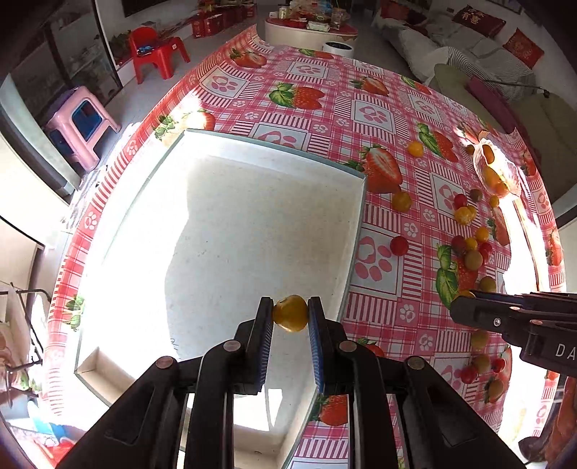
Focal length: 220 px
Is the tablecloth at (317, 108) nearer to the point the photo was taken from than point (295, 285)? -> No
From the camera, how far is point (285, 387), in centimetres? -> 16.1 cm
From where this photo was taken, how far away is point (304, 202), in centimetres? -> 22.4 cm
If I'm looking through this camera, how far away is point (173, 308), in centimetres? -> 17.4 cm
Give me the range from the camera to point (166, 158). Measure in centimetres. -> 19.9 cm
Measure how far the tablecloth at (317, 108) and point (285, 387) are from each other. Measure in centimetres. -> 35.5 cm
